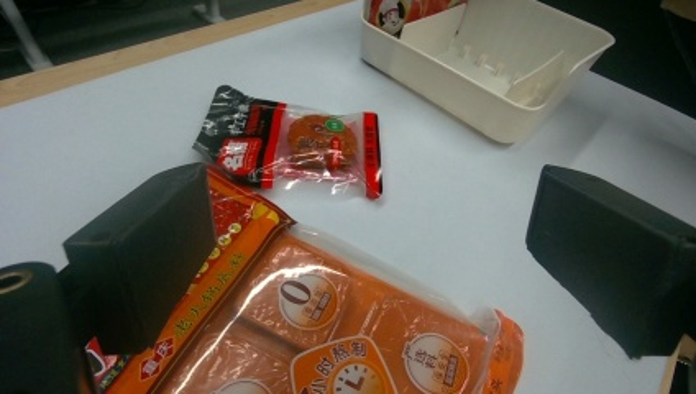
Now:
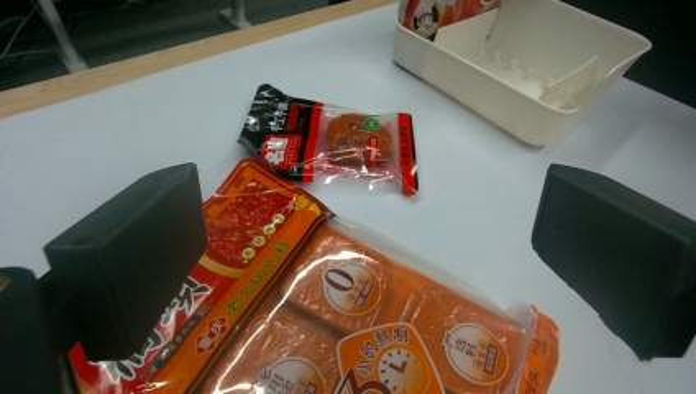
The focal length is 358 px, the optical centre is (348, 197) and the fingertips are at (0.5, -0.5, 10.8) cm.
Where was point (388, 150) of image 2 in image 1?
[351, 152]
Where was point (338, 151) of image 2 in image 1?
[300, 155]
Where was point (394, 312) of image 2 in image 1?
[354, 325]
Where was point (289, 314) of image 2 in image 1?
[242, 331]
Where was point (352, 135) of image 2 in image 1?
[313, 137]
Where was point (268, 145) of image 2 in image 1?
[226, 150]
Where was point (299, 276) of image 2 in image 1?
[254, 290]
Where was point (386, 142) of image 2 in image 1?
[350, 143]
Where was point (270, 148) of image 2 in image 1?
[228, 153]
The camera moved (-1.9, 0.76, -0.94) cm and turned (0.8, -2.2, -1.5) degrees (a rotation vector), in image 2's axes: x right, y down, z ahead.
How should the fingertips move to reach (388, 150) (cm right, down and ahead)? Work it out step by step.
Match in image 1: (351, 152)
Lens distortion: small
With the camera's turn undone = (351, 152) rotated by (-0.8, 2.2, 1.5) degrees = (366, 157)
Shift in x = 366 - 388 = -22 px
Pixels from centre = 366 - 348 = 18 px
Depth = (focal length * move right - pixels from centre * move ahead) / shift = (358 * (-1.9) - 18 * (-0.94)) / (-22) = (-680.2 - (-16.92)) / (-22) = -663.28 / (-22) = 30.1 cm
Right of the camera = (x - centre x) * depth / focal length = (388 - 348) * 30.1 / 358 = 3.4 cm
Down from the camera = (y - centre y) * depth / focal length = (150 - 197) * 30.1 / 358 = -4.0 cm
From the fingertips = (right, down, depth) - fingertips = (3.4, -4.0, 30.1) - (0.5, -0.5, 10.8) = (2.9, -3.5, 19.3) cm
Would the fingertips close on that exact spot? no
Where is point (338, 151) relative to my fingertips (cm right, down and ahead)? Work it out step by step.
Match in image 1: (300, 155)
Lens distortion: small
With the camera's turn undone = (300, 155) rotated by (-0.8, 2.2, 1.5) degrees = (315, 159)
Shift in x = 315 - 338 = -23 px
Pixels from centre = 315 - 348 = -33 px
Depth = (focal length * move right - pixels from centre * move ahead) / shift = (358 * (-1.9) - (-33) * (-0.94)) / (-23) = (-680.2 - 31.02) / (-23) = -711.22 / (-23) = 30.9 cm
Right of the camera = (x - centre x) * depth / focal length = (338 - 348) * 30.9 / 358 = -0.9 cm
Down from the camera = (y - centre y) * depth / focal length = (151 - 197) * 30.9 / 358 = -4.0 cm
From the fingertips = (right, down, depth) - fingertips = (-0.9, -4.0, 30.9) - (0.5, -0.5, 10.8) = (-1.4, -3.5, 20.1) cm
Would the fingertips close on that exact spot? no
